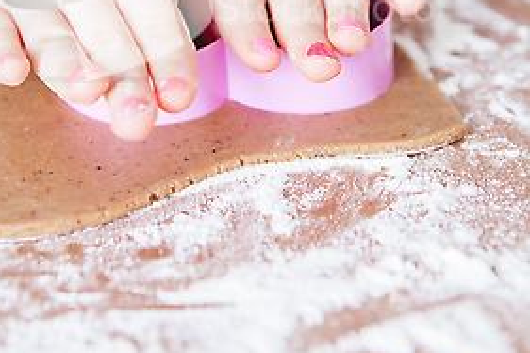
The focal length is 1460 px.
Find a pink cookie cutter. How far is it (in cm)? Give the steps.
Location: (281, 82)
Endpoints: (74, 108), (391, 63)
Apparent size = sqrt((391 - 74)^2 + (108 - 63)^2) = 320 px
Physical size ≈ 10.0 cm
Depth = focal length * physical size / apparent size = 1460 * 10.0 / 320 = 45.6 cm
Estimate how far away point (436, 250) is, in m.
0.402
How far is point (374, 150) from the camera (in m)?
0.439
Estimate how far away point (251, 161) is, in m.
0.438
